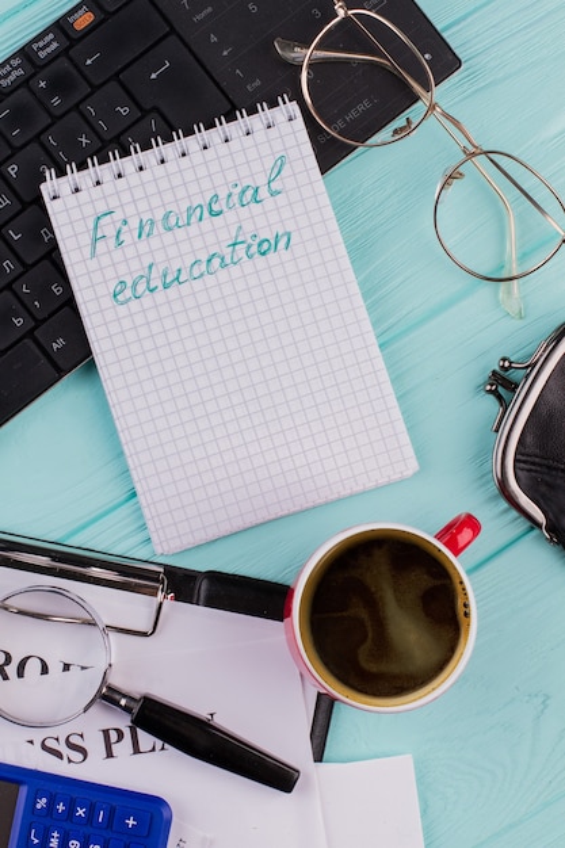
Question: Tell me the distance from the viewpoint to the surface at (189, 679).
Answer: 583 mm

Question: The keyboard key near (168, 90) — depth?
Answer: 575 mm

Question: I'd like the distance from the camera to the coffee cup near (385, 614).
Answer: 553 mm

Question: Can you measure the keyboard key near (168, 90) to the coffee cup near (385, 614)?
Answer: 216 mm

Question: How far is the spiral notepad near (229, 329) located from the metal spiral binding near (163, 149)?
Answer: 74 mm

Question: From the camera, how far is the spiral notepad?
Answer: 581 mm

